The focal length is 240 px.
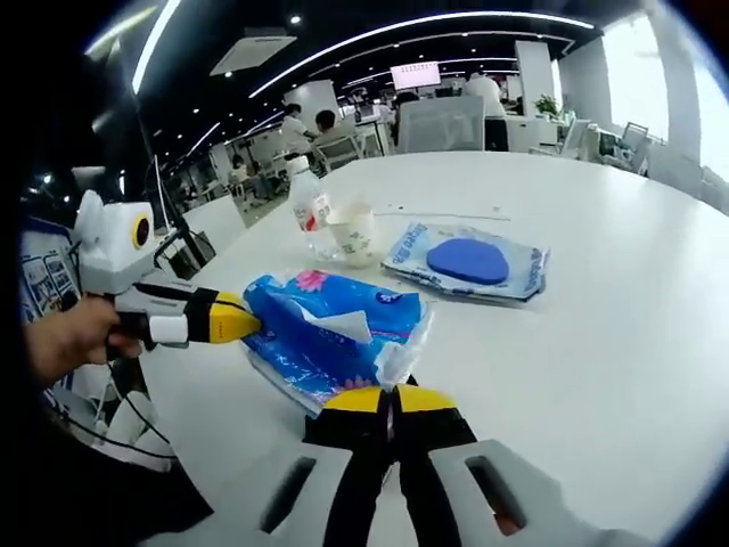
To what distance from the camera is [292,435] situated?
0.19 meters

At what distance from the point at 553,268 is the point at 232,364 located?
468 millimetres

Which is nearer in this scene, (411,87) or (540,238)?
(540,238)

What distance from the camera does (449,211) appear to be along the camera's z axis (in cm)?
46.1

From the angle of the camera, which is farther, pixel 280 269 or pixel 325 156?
pixel 325 156

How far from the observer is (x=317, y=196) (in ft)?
1.13

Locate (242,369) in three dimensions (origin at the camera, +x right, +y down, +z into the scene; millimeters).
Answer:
(-189, 122, 264)

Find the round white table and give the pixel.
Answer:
(615, 342)

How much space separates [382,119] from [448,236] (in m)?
3.56

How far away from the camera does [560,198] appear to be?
0.42 metres

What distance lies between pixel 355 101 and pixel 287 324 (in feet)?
13.10

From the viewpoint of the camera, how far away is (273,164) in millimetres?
3903

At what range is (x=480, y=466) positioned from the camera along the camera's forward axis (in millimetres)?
50

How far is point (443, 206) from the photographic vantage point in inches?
19.02

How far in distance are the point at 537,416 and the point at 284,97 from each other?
6.31 m

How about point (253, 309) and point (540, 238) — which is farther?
point (540, 238)

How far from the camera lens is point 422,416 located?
0.270ft

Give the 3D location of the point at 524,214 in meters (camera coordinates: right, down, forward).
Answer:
(0.272, -0.122, 0.398)
